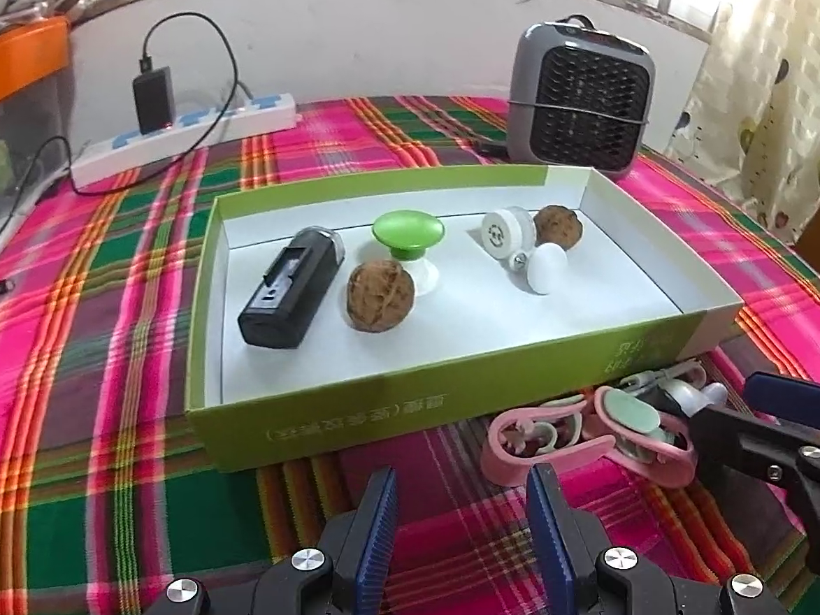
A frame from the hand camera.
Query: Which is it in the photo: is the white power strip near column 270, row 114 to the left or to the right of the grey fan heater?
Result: left
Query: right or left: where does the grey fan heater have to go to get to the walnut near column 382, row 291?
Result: left
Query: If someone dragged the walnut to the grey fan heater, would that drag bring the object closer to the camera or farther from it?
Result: farther
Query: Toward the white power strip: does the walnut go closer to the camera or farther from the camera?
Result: farther
